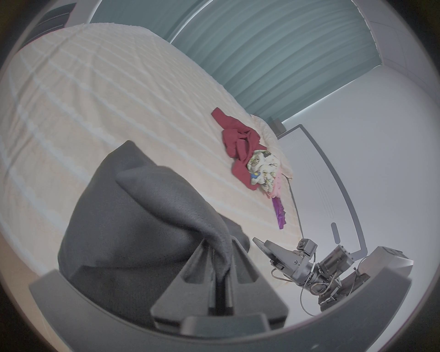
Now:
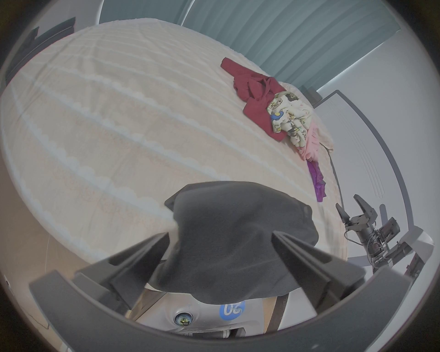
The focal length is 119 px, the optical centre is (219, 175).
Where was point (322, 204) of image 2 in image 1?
[283, 230]
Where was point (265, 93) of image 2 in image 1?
[248, 153]
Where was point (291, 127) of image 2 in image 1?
[264, 181]
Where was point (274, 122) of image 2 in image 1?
[253, 179]
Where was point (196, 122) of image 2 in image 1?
[206, 194]
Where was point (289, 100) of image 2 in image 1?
[264, 156]
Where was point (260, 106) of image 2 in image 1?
[244, 166]
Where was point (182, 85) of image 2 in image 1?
[190, 152]
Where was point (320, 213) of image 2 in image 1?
[281, 237]
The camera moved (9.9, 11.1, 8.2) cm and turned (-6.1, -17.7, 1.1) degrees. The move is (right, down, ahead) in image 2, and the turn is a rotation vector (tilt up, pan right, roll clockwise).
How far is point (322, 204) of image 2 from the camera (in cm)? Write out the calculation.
In image 1: (283, 230)
Lens distortion: too large to triangulate
Depth by eye ≈ 36.1 cm
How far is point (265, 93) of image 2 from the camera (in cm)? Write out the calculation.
In image 1: (248, 153)
Lens distortion: too large to triangulate
Depth by eye ≈ 28.6 cm
